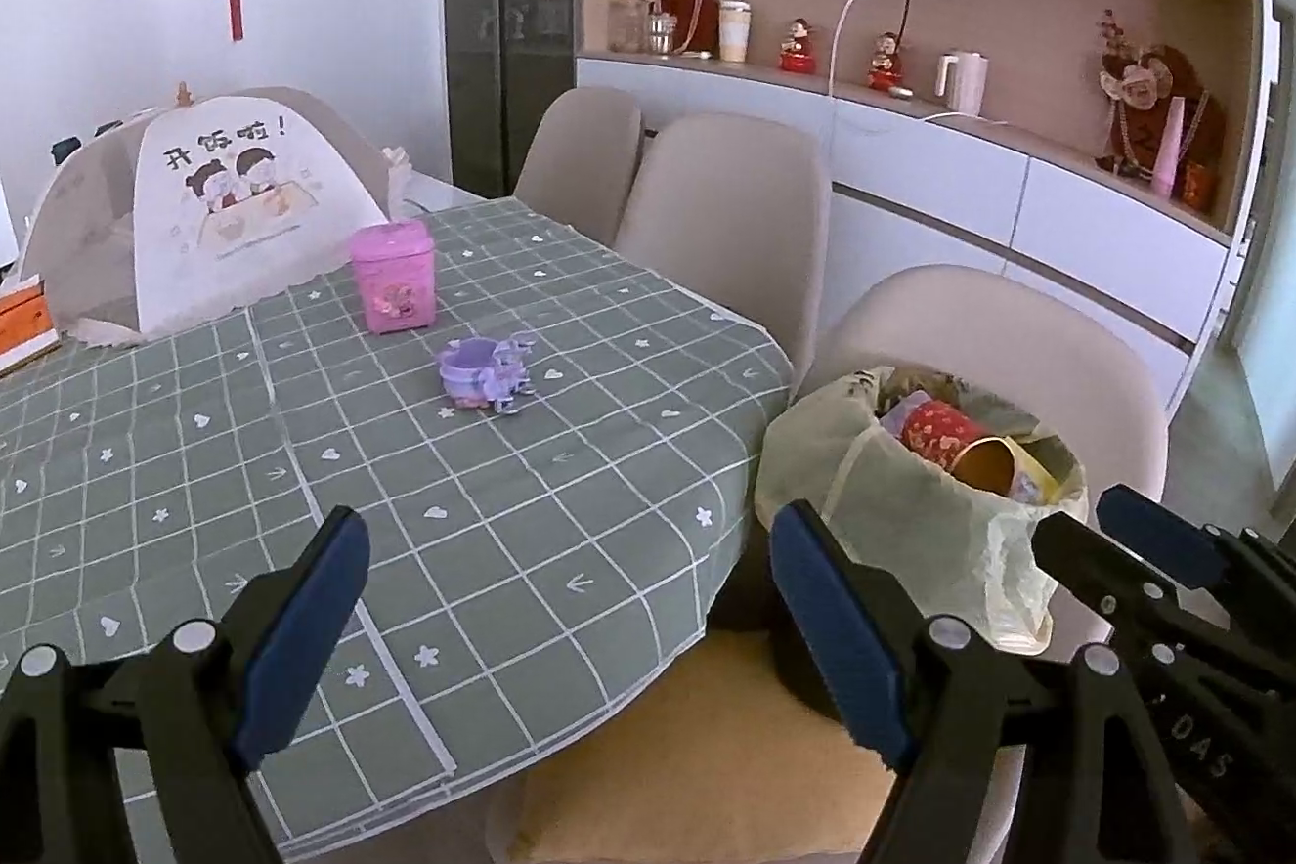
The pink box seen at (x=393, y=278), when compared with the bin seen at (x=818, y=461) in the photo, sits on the left.
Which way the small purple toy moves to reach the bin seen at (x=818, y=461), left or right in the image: right.
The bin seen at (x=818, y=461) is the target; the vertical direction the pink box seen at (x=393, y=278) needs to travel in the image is down.
